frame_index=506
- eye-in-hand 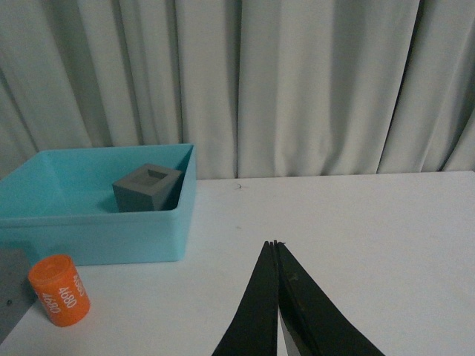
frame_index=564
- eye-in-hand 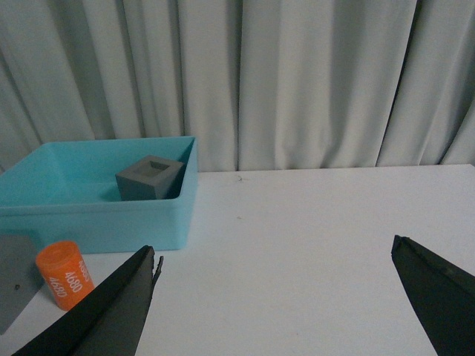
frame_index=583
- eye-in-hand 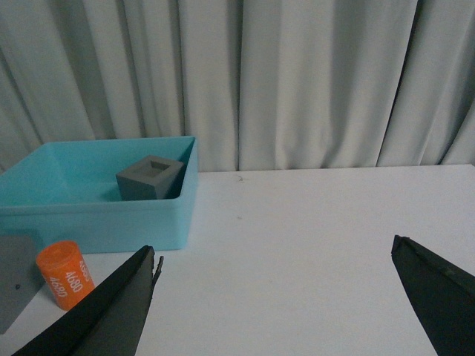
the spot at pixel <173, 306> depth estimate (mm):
387
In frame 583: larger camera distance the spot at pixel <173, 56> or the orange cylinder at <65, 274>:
spot at pixel <173, 56>
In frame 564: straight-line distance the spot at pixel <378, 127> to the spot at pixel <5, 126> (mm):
797
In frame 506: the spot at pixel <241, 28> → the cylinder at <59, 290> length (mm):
488
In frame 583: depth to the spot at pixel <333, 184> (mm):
634
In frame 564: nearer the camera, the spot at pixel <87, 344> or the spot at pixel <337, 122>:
spot at pixel <87, 344>
